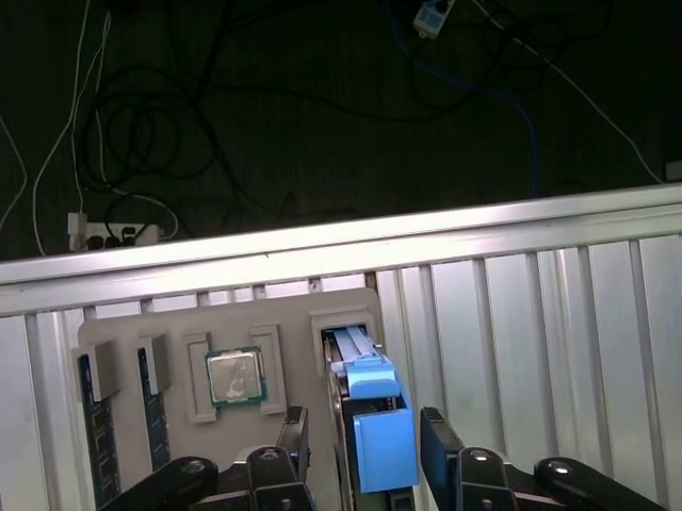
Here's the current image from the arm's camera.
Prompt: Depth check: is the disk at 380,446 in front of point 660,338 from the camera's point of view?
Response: yes

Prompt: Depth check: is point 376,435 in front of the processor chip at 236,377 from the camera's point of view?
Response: yes

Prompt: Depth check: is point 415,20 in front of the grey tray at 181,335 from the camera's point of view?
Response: no

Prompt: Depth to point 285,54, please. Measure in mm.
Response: approx. 1109 millimetres

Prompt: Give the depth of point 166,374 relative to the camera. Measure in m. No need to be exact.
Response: approx. 0.28 metres

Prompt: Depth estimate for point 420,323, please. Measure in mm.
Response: approx. 305 millimetres

